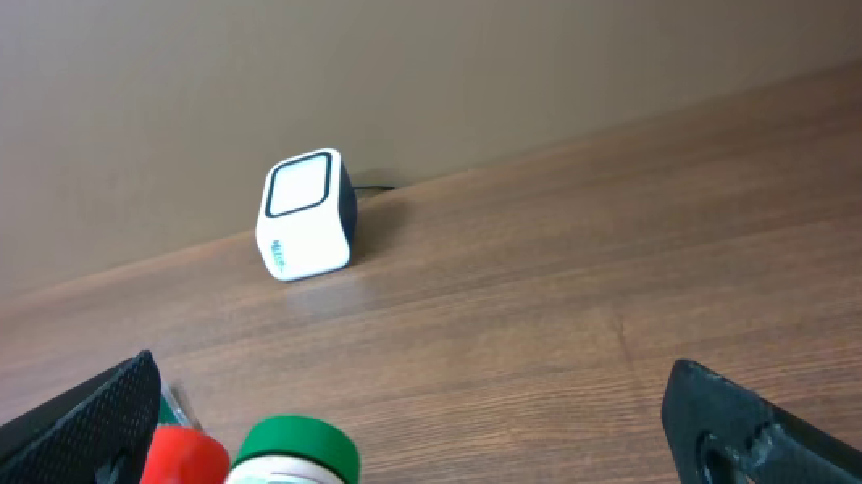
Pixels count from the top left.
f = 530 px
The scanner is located 0.42 m from the end effector's fingertips.
